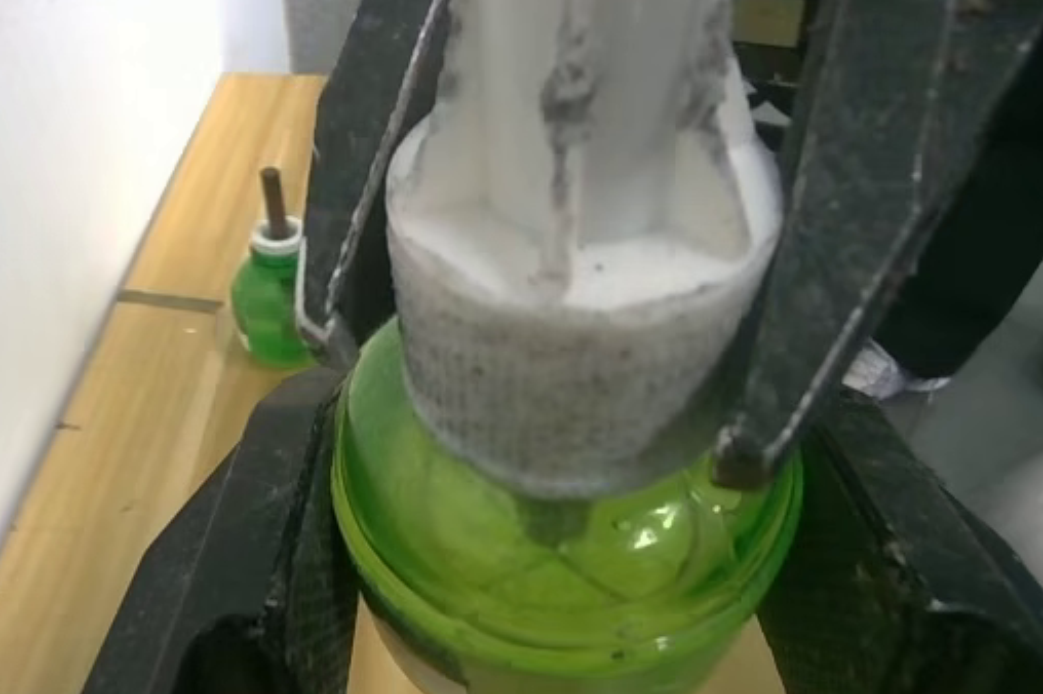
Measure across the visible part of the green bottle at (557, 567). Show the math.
Actual size: about 3.5 cm
Edges: (333, 489), (738, 630)
Apparent size = sqrt((738 - 333)^2 + (630 - 489)^2) = 429 px
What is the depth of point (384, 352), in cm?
7.2
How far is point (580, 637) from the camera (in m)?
0.06
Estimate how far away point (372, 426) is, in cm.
6.7
